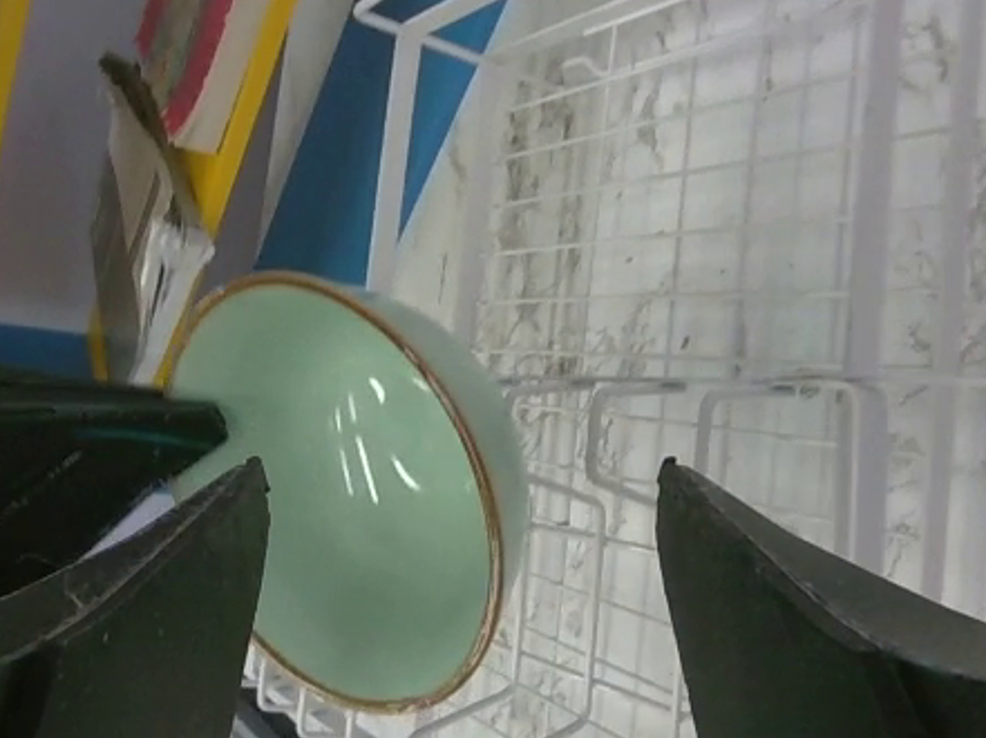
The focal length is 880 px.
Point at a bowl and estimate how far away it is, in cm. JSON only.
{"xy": [378, 430], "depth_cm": 24.8}
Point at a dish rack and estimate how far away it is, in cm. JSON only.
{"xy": [716, 260], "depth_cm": 40.2}
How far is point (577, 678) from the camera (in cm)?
44.4
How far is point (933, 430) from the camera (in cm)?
31.3
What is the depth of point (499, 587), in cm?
19.3
